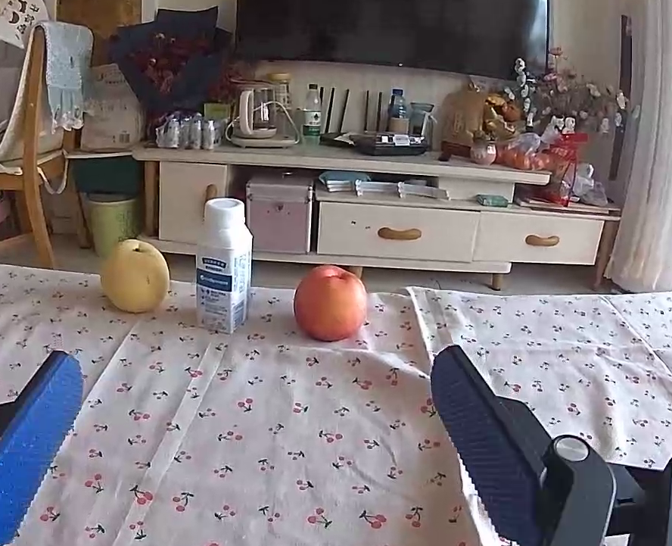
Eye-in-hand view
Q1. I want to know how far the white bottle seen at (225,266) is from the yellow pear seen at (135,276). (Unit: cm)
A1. 11.1 centimetres

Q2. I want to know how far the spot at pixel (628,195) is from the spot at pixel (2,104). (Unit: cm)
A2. 234.8 centimetres

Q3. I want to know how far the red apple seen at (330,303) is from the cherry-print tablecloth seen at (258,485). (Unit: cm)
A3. 21.0 centimetres

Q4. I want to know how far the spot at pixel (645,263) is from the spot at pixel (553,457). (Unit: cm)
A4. 183.8 centimetres

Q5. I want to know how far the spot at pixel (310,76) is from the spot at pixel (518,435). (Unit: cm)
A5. 175.4 centimetres

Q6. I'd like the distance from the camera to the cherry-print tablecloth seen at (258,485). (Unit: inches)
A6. Looks like 11.9 inches.

